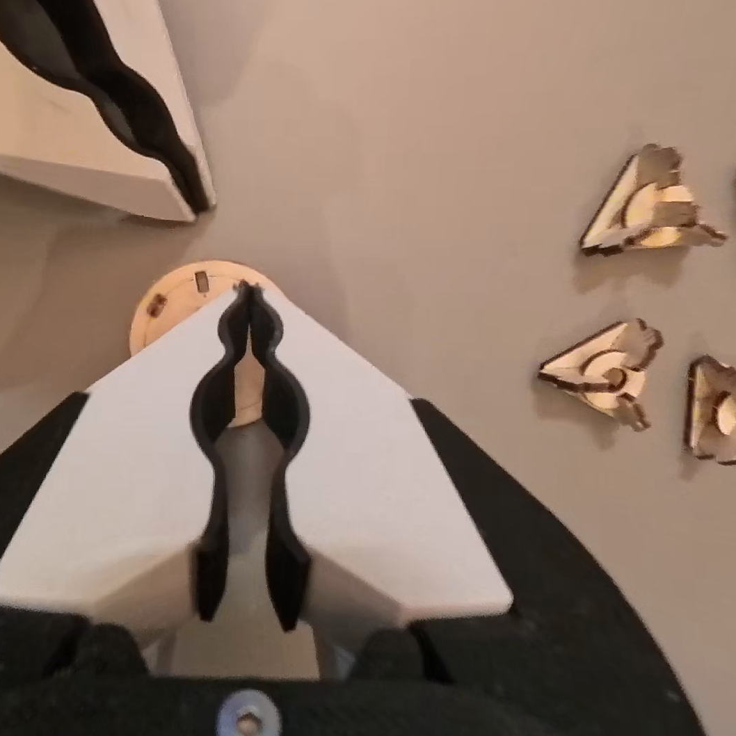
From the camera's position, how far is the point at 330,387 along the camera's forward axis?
0.321 feet

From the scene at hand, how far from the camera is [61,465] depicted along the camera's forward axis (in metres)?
0.07

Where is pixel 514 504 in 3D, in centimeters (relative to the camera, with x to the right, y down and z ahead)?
(1.8, 1.8, 8.3)

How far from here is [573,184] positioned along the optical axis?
0.17 metres

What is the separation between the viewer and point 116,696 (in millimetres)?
50

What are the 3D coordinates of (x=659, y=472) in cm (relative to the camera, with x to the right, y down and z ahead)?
(8.8, 3.2, 20.5)

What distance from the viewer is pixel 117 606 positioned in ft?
0.20

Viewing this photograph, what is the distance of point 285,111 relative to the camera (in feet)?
0.50

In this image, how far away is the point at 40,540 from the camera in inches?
2.54

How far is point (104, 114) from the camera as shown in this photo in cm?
11.0

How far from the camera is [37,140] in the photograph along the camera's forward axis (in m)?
0.10

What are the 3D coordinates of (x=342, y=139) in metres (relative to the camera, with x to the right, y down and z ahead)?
(-0.009, -0.066, 0.158)

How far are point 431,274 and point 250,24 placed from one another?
0.09 metres
